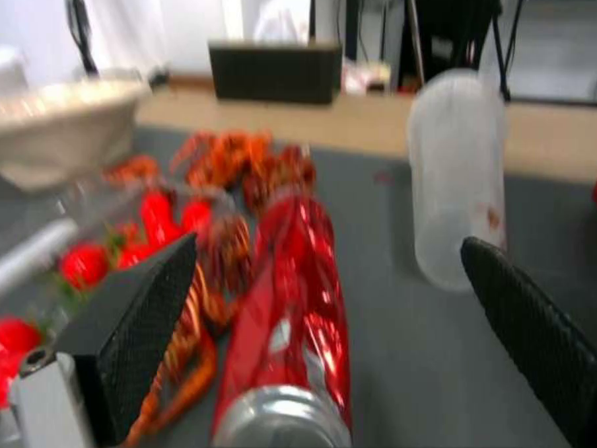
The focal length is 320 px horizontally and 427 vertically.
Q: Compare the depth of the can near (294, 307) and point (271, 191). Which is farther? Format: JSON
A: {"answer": "point (271, 191)"}
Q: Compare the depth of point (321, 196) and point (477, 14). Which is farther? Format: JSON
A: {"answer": "point (477, 14)"}
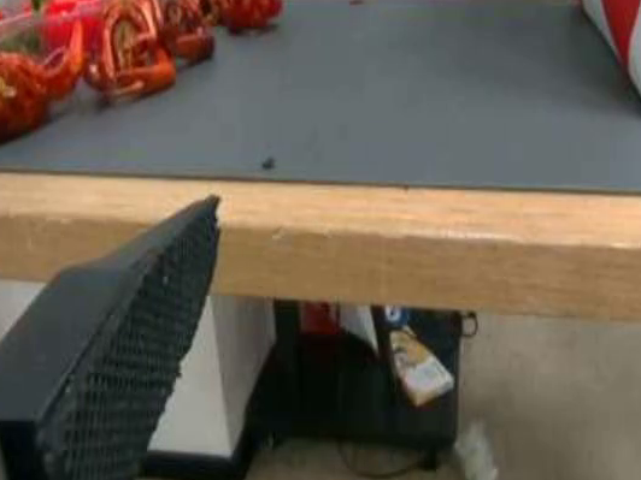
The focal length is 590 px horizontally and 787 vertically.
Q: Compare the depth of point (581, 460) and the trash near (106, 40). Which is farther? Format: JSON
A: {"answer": "point (581, 460)"}
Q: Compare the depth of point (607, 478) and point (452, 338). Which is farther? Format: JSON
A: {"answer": "point (452, 338)"}
